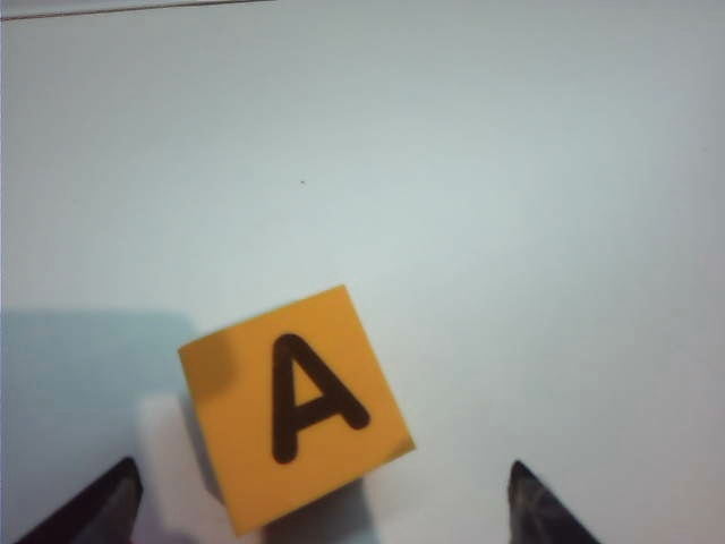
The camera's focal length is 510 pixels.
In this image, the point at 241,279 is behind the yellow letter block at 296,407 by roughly 6.0 centimeters.
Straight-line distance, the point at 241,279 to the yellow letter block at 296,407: 7.5 centimeters.
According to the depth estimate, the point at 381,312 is 20.2 centimeters from the camera.
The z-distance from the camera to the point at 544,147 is 24.9 centimeters.
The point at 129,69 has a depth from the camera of 21.5 centimeters.
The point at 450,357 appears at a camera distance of 20.2 centimeters.
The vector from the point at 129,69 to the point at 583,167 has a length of 21.0 centimeters.
